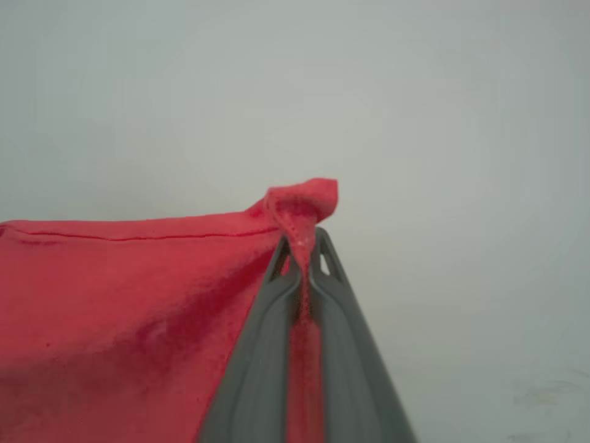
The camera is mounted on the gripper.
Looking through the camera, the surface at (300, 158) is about 384 millimeters away.
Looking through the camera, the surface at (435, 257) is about 378 millimeters away.
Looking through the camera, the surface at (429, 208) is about 360 millimeters away.
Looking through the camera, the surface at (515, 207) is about 332 millimeters away.
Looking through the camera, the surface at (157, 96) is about 412 millimeters away.
